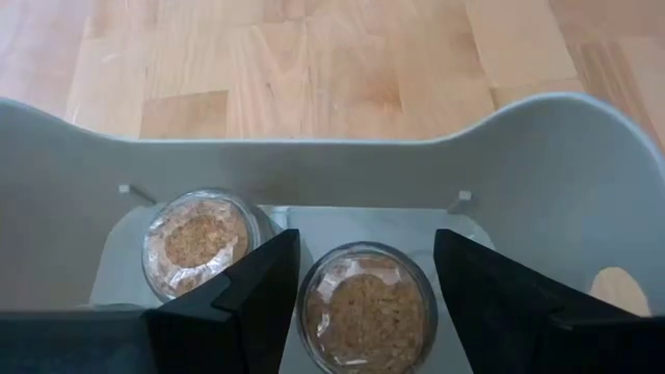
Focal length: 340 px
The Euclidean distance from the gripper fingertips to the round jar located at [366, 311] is 2.7 cm.
